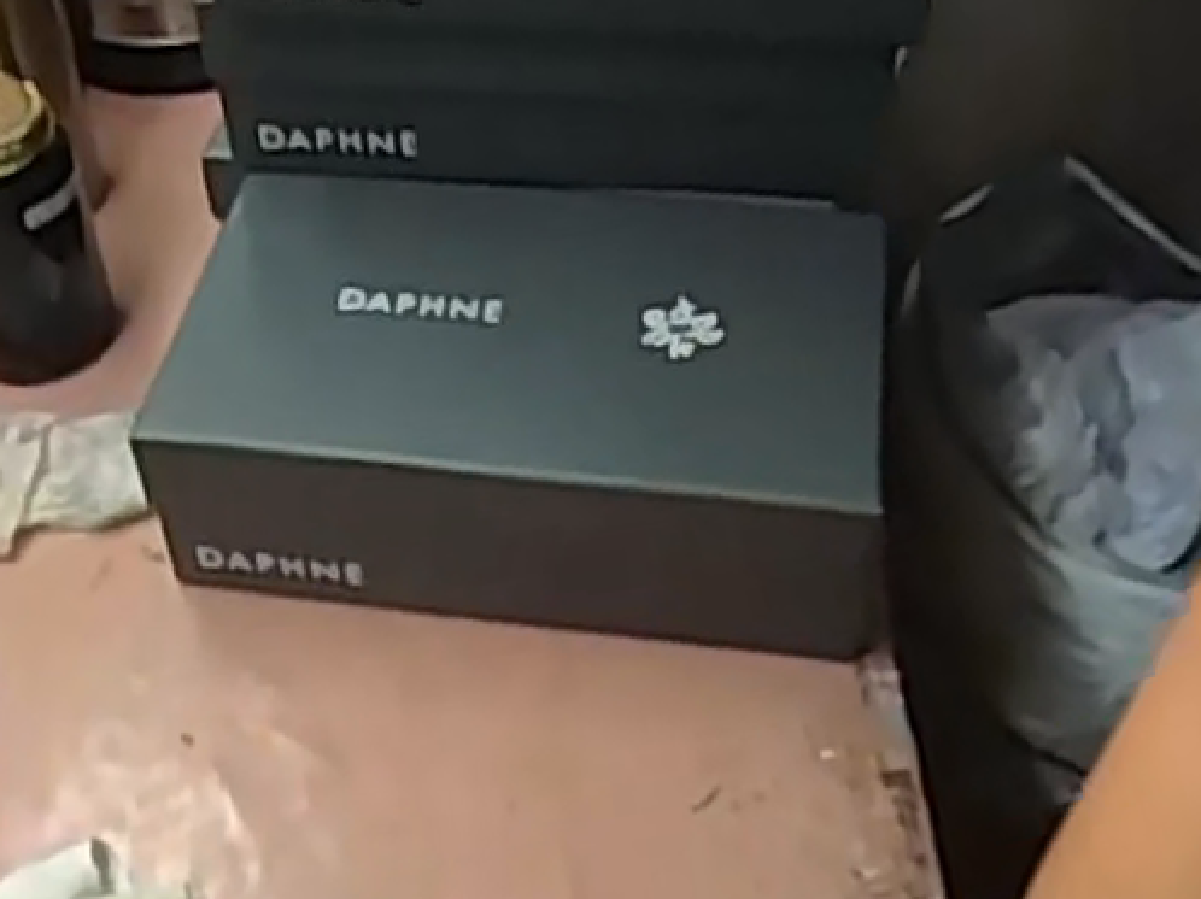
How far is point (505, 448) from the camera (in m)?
0.732
